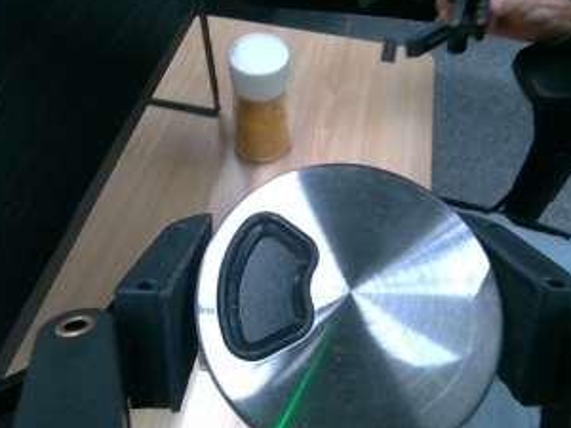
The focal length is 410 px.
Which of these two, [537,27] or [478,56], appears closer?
[537,27]

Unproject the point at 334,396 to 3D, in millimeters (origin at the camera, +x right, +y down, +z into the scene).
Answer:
(8, 31, 69)

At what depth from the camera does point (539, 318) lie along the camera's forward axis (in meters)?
0.069

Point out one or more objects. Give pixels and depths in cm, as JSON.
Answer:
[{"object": "brushed-metal lid", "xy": [349, 303], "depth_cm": 7.4}]

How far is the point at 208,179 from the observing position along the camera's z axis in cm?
55.4

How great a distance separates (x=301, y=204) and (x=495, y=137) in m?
1.442

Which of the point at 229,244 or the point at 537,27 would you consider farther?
the point at 537,27

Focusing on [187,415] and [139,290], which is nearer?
[139,290]

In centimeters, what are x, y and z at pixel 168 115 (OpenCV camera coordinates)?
(-17.3, -14.6, 60.9)

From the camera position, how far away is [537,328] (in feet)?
0.228

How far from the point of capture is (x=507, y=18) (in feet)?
1.436

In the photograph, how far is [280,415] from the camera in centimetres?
6.8

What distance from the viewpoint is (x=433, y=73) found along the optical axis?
2.253ft

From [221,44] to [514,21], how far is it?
448 mm

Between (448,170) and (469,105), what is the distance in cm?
30.8

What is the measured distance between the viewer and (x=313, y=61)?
688mm

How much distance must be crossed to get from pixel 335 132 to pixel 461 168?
0.800m

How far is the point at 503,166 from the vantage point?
1271mm
